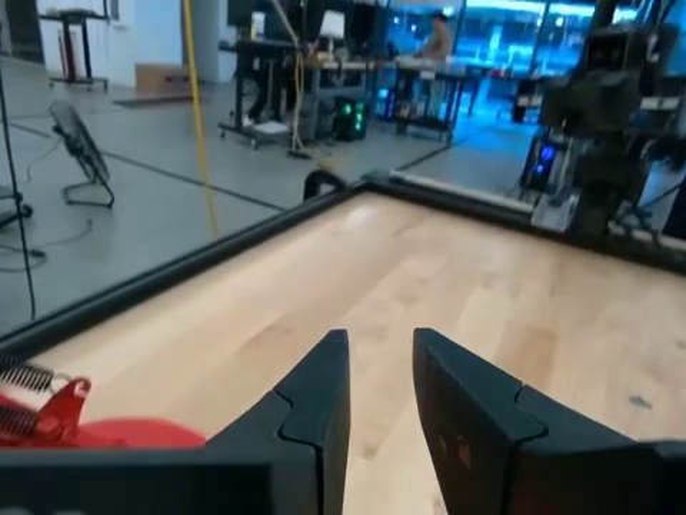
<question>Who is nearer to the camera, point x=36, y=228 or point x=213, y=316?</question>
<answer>Point x=213, y=316, it seems.</answer>
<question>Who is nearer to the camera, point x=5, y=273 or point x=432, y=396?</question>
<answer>Point x=432, y=396, it seems.</answer>
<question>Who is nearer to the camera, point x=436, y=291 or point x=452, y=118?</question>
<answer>Point x=436, y=291, it seems.</answer>
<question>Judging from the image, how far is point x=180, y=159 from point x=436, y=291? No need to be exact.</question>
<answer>Somewhere around 3.6 metres.</answer>
